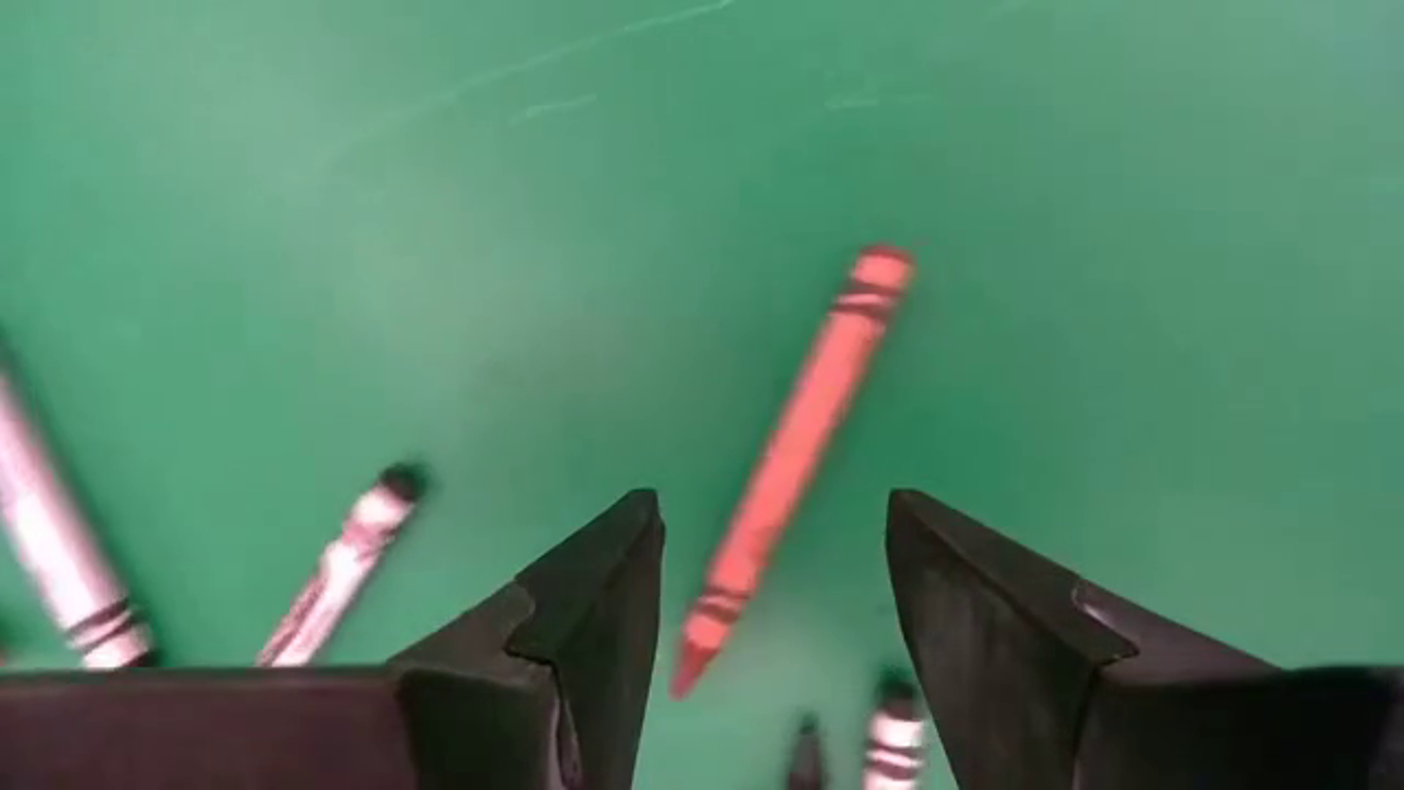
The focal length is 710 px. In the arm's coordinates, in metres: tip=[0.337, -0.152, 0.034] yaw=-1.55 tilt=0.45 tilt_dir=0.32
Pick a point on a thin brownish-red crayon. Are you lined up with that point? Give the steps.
Thin brownish-red crayon: at (793, 448)
Where the gripper would land: (783, 510)
Gap right in the picture ≈ 0.002 m
Gap up in the picture ≈ 0.012 m
Picture right, in the arm's axes = (cos(yaw), sin(yaw)) = (cos(-1.55), sin(-1.55)) = (0.021, -1.000)
Picture up, in the arm's axes = (-sin(yaw), cos(yaw)) = (1.000, 0.021)
Move = gap right × picture right + gap up × picture up = 0.002 × (0.021, -1.000) + 0.012 × (1.000, 0.021) = (0.012, -0.002) m
Target = tip + move = (0.337, -0.152) + (0.012, -0.002) = (0.349, -0.154) m
Distance to move = √(0.012² + (-0.002)²) = 0.012 m
Lined up (within 0.02 m)? 0.012 < 0.02, so yes
